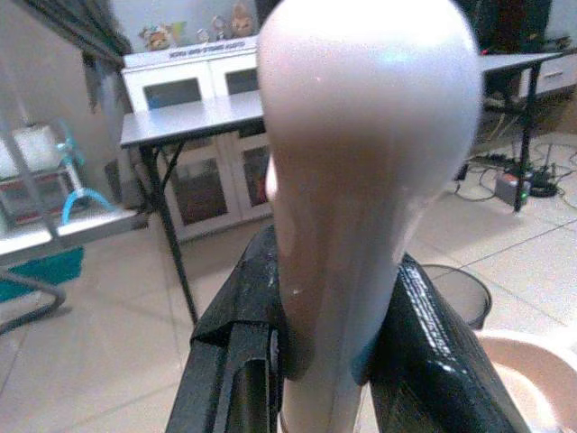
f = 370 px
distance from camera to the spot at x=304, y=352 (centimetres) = 6.9
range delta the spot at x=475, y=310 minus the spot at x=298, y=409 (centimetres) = 80.1
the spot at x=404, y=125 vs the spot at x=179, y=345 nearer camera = spot at x=404, y=125
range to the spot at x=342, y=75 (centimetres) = 5.3
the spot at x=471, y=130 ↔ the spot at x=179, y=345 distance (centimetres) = 115.9
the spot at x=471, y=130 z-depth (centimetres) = 6.1
